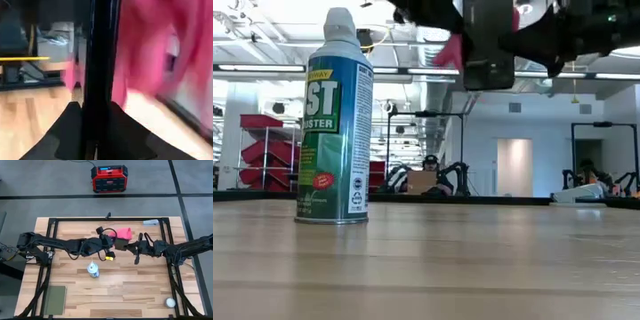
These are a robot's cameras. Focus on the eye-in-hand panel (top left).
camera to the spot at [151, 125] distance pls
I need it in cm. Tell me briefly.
Depth: 54 centimeters.
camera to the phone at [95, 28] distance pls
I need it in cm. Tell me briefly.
Depth: 8 centimeters.
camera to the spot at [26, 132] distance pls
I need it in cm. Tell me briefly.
Depth: 47 centimeters.
